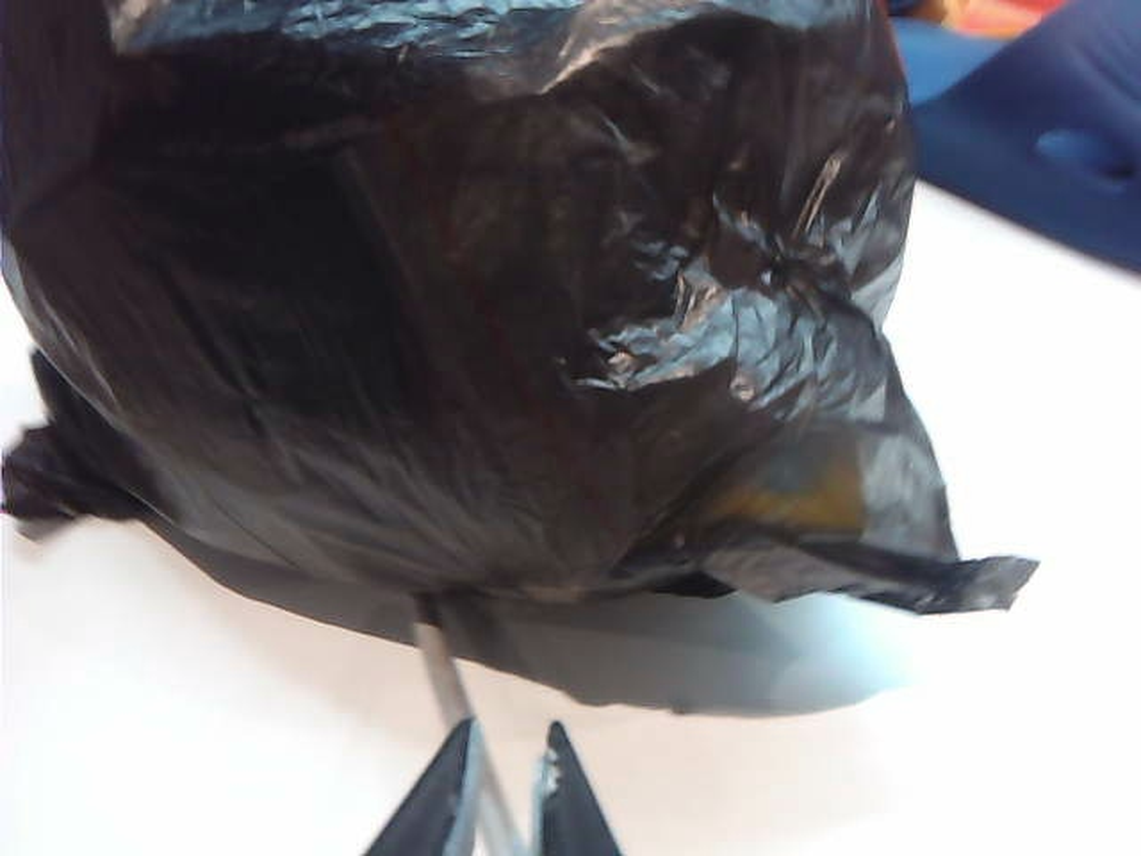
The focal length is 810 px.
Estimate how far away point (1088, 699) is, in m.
0.20
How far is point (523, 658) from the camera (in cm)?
21.7
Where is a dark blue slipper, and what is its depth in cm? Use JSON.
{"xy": [1027, 123], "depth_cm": 32.3}
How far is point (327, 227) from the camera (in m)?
0.15
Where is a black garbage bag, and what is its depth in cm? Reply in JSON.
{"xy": [410, 295], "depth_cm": 14.5}
